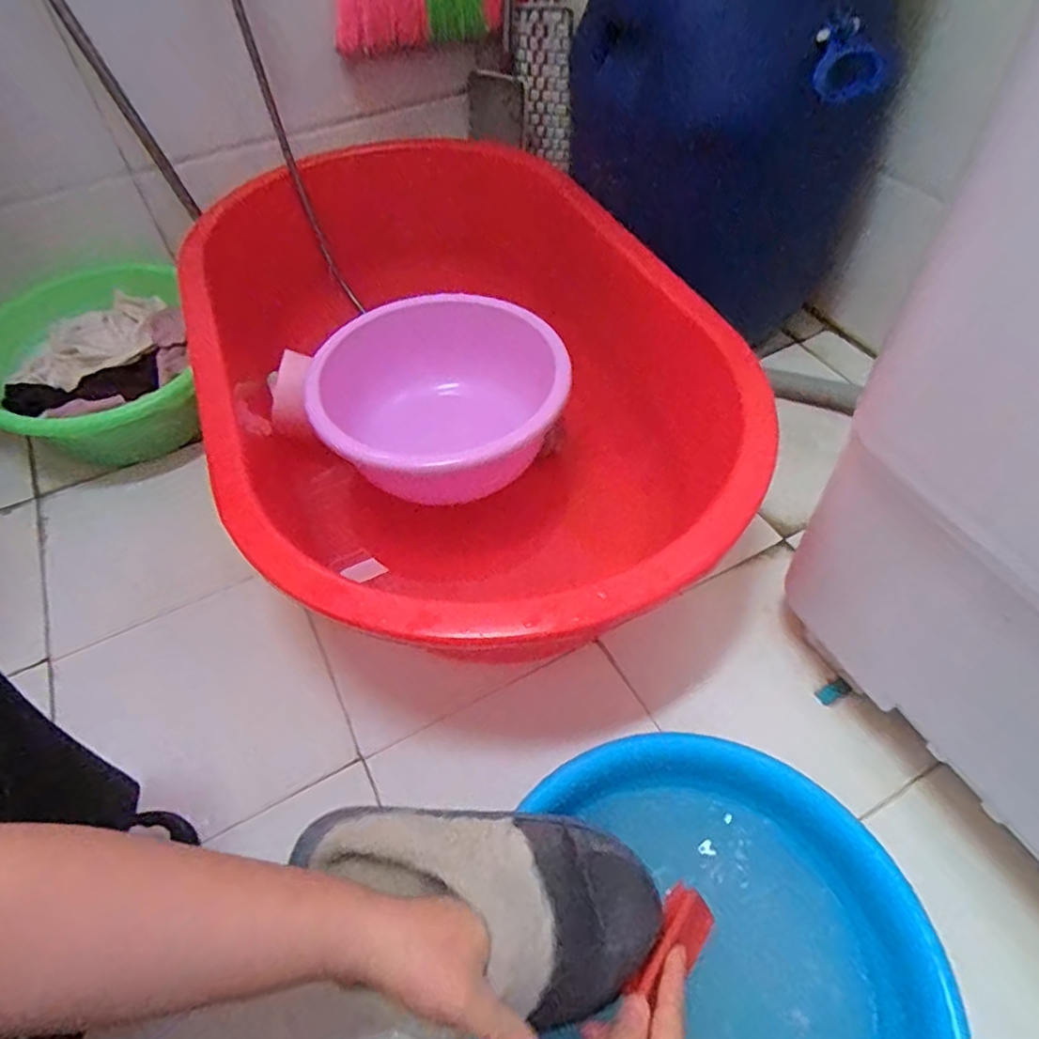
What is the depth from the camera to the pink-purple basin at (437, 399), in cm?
77.4
